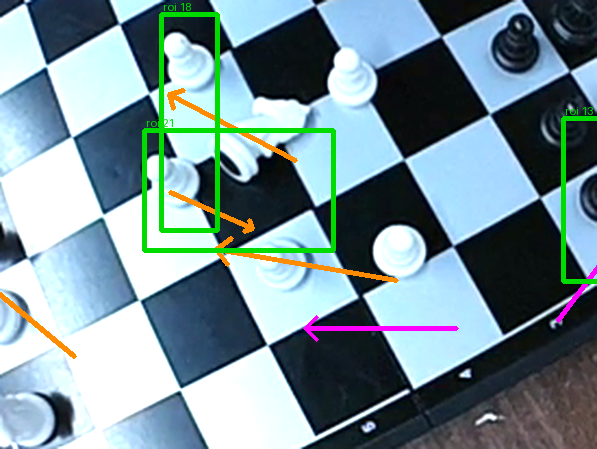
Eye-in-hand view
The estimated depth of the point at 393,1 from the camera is 0.241 metres.
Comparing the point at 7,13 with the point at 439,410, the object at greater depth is the point at 7,13.
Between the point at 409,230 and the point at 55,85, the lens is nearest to the point at 409,230.
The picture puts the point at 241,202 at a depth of 0.235 metres.
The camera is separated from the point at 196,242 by 0.236 metres.
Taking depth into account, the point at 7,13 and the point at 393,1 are 0.149 metres apart.
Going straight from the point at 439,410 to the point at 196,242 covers 0.092 metres.
